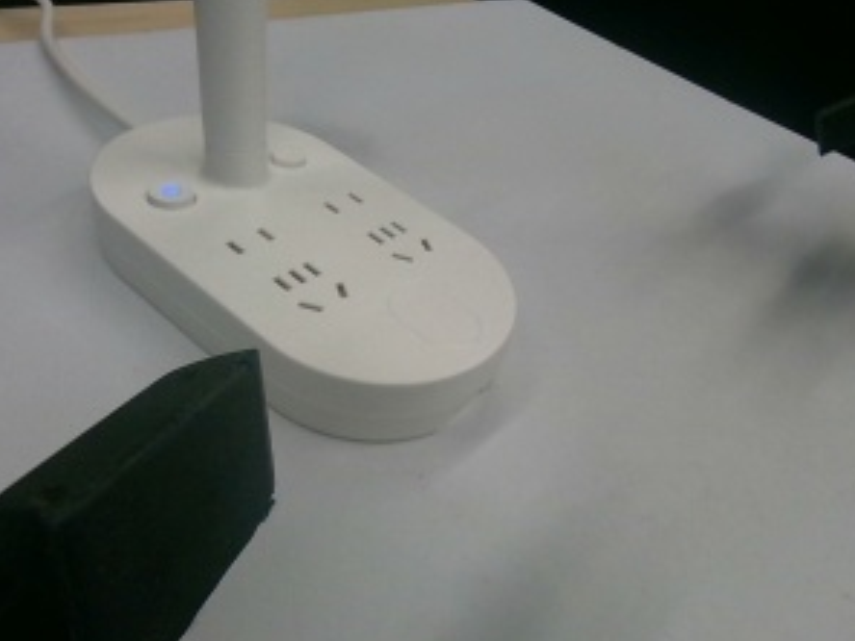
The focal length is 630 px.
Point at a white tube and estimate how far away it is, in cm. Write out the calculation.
Pixel: (226, 70)
Edge pixels: (199, 85), (263, 84)
Span in pixels = sqrt((263 - 199)^2 + (85 - 84)^2) = 64 px
Physical span: about 2.1 cm
Depth = focal length * physical span / span in pixels = 630 * 2.1 / 64 = 20.7 cm
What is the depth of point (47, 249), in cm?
23.3
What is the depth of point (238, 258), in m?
0.212
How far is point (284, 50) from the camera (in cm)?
41.2
